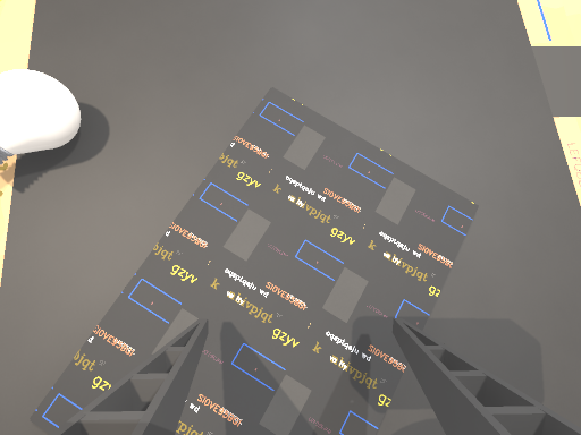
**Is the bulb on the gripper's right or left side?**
left

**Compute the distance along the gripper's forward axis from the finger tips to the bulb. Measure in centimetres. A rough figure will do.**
3

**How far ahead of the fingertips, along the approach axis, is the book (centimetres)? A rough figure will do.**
2

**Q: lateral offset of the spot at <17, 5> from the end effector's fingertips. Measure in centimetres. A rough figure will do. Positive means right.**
-17

